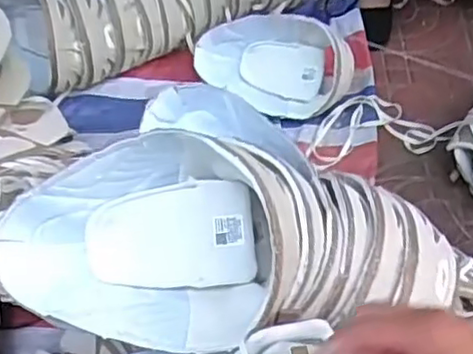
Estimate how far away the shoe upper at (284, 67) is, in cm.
105.0
